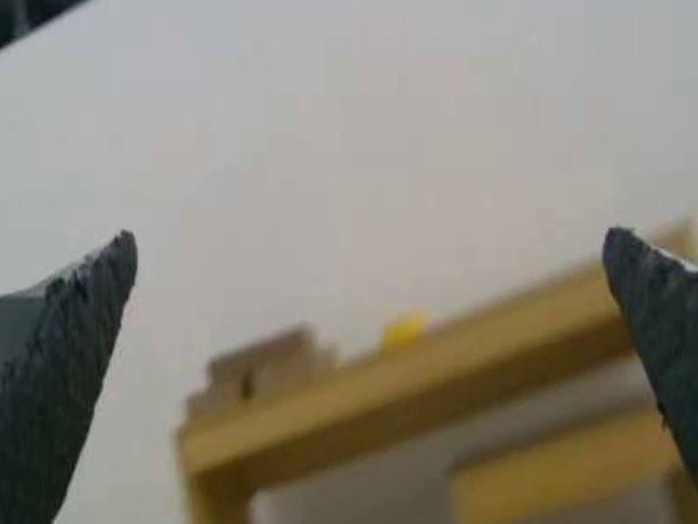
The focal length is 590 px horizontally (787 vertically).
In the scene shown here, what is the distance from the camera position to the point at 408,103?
200.6 centimetres

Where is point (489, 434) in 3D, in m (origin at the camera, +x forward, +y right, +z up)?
(1.905, 0.454, -0.418)

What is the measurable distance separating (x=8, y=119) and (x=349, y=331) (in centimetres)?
152.9

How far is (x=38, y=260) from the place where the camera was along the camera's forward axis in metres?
2.206

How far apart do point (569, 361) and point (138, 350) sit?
57.75 inches

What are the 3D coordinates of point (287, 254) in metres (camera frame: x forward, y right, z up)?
(2.048, -0.216, 0.020)

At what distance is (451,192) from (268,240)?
0.646 m

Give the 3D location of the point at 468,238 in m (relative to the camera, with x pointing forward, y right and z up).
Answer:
(1.948, 0.394, 0.060)

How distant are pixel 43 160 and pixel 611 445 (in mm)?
2101

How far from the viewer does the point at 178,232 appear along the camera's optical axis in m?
2.122

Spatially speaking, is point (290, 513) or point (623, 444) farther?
point (290, 513)

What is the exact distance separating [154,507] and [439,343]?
1177 millimetres

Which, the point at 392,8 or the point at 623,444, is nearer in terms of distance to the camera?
the point at 623,444

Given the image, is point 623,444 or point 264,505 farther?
point 264,505

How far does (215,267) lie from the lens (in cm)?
208.8

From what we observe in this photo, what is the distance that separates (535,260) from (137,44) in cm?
157.2

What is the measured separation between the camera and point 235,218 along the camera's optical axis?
2.088m

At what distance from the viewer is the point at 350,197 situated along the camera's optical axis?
6.634ft

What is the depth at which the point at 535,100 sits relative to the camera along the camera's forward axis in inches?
76.22

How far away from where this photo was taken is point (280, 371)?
1.611 metres

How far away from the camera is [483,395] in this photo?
1.802 metres
